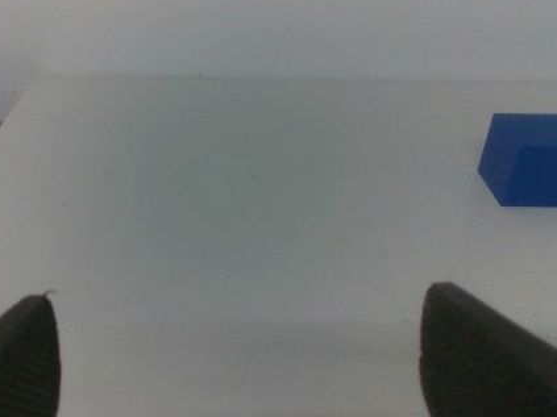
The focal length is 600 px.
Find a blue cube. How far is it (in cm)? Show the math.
Location: (533, 159)
Opposite edges: (535, 113), (535, 207)
Size in pixels = 207 − 113 = 94 px
Physical size ≈ 6.8 cm
Depth = focal length × physical size / size in pixels = 600 × 6.8 / 94 = 43.4 cm
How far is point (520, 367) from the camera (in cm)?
8.4
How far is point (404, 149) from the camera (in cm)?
49.8
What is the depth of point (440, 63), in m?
0.608
